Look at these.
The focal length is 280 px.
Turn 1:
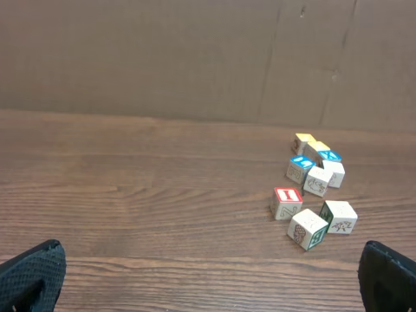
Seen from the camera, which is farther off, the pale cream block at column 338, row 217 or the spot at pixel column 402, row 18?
spot at pixel column 402, row 18
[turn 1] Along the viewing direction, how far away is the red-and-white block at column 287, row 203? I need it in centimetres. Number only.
34.8
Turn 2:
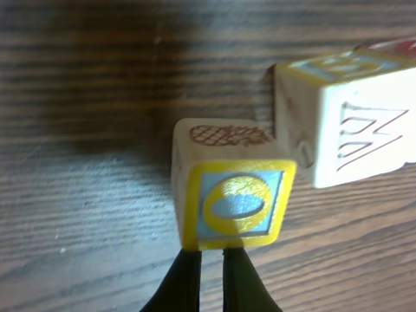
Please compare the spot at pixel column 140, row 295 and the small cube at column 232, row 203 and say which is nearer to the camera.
small cube at column 232, row 203
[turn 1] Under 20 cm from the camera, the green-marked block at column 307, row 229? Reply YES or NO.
NO
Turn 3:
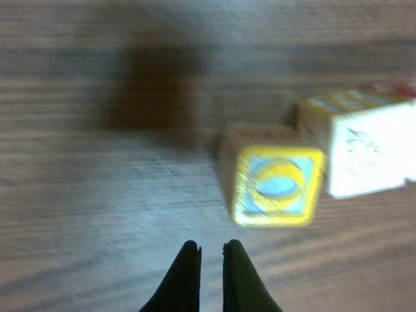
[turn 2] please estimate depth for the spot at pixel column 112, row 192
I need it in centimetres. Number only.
10.2
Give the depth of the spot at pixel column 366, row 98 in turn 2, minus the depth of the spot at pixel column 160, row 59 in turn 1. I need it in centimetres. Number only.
-48.7
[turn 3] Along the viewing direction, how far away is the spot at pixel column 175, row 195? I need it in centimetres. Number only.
12.8
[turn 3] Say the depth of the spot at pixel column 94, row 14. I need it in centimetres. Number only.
9.8
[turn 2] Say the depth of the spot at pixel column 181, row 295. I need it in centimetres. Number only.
6.1
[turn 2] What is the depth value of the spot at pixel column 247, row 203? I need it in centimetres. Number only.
7.6
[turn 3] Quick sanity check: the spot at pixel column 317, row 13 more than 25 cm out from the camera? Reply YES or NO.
NO
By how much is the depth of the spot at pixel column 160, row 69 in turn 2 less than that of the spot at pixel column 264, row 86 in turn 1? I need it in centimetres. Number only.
50.6
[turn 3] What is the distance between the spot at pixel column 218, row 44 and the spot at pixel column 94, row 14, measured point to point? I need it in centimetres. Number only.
4.5
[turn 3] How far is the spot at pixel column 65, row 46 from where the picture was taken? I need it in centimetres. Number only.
10.0
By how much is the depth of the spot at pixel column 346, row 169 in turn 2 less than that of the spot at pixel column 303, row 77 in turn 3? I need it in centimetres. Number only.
3.6
